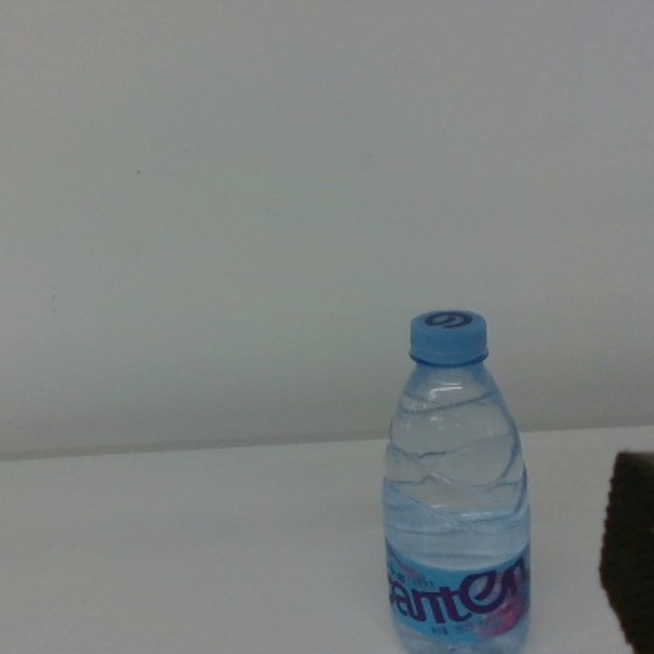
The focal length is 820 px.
Operator: Should the TCP slide left or right to align with the bottle? Tell me briefly.
Robot: Looks like right.
Operator: In the direction the gripper is pointing, how far off is the bottle? I need it in centimetres. Round it. Tell me briefly.
Robot: Looks like 20 centimeters.
